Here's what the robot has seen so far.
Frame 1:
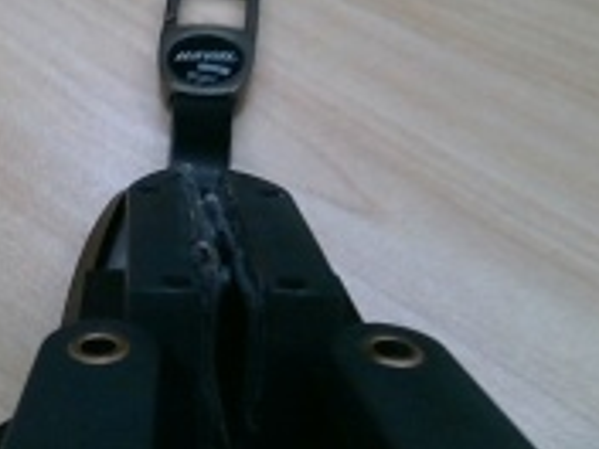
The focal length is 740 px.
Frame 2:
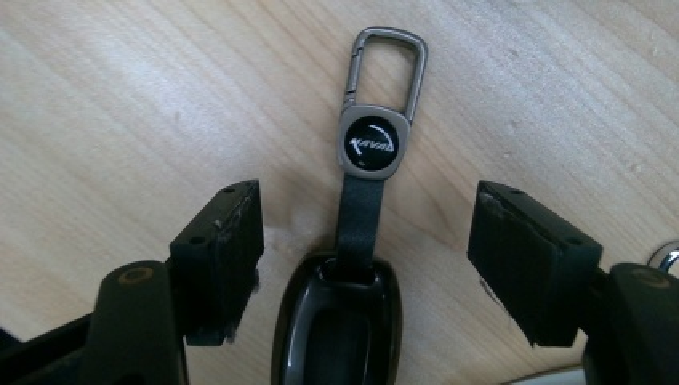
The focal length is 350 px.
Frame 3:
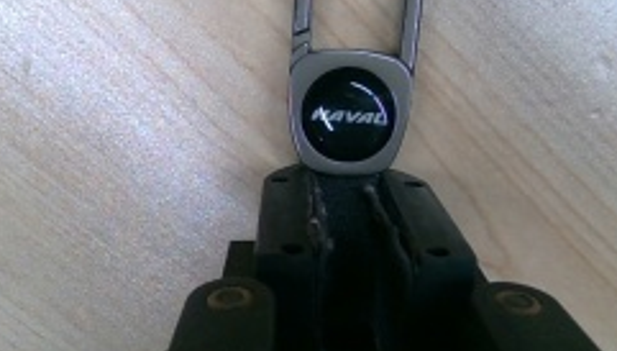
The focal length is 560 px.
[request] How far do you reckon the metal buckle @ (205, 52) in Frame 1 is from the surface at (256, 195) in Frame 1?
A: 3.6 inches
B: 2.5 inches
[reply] B
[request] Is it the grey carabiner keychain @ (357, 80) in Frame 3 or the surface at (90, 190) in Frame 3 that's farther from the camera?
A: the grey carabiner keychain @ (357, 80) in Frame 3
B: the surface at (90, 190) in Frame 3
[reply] B
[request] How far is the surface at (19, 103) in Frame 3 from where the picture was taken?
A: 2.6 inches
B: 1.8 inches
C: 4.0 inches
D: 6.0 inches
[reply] C
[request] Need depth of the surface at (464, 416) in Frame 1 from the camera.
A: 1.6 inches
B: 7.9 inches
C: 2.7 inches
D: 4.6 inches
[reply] C
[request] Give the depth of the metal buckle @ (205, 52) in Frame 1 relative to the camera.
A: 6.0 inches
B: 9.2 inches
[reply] A
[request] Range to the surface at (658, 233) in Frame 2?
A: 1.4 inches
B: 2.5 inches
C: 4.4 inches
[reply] C
